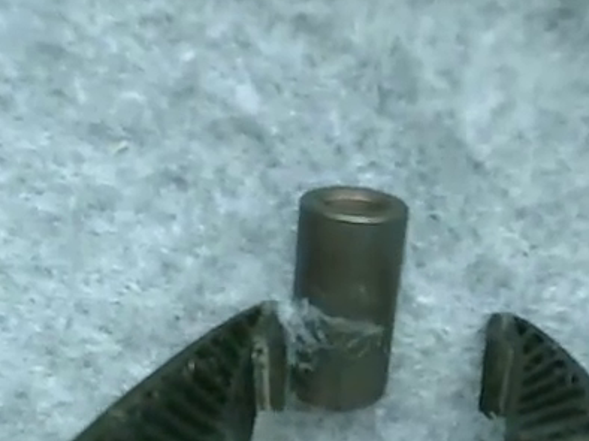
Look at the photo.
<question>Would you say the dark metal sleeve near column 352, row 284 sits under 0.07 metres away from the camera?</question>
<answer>Nope</answer>
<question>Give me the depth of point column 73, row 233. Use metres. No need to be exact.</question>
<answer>It's roughly 0.13 metres from the lens.</answer>
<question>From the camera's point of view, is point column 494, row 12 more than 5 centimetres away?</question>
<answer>Yep</answer>
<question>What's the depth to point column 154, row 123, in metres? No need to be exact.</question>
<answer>Around 0.12 metres.</answer>
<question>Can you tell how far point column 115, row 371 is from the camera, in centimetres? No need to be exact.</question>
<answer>Its depth is about 14 centimetres.</answer>
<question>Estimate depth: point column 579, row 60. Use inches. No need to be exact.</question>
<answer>Approximately 4 inches.</answer>
